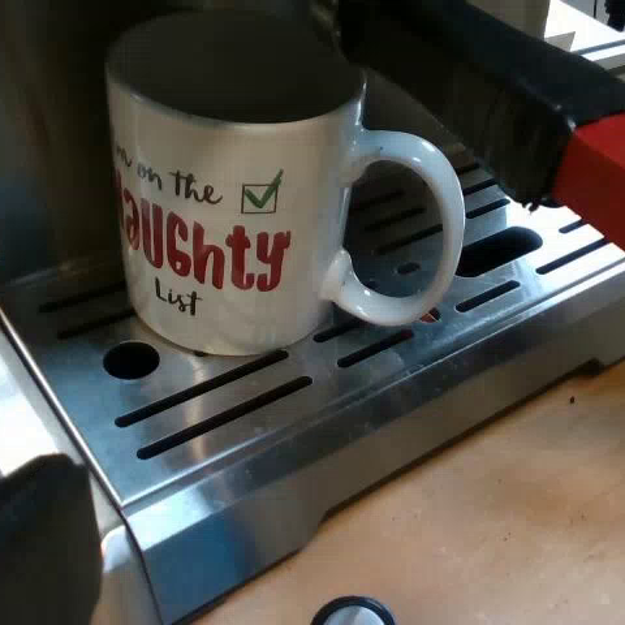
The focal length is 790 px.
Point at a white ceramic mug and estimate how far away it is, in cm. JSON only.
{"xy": [242, 142], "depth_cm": 22.5}
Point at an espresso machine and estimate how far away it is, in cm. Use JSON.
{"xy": [219, 458], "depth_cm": 25.4}
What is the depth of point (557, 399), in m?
0.373
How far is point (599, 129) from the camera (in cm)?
15.4
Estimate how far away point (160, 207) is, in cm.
24.5
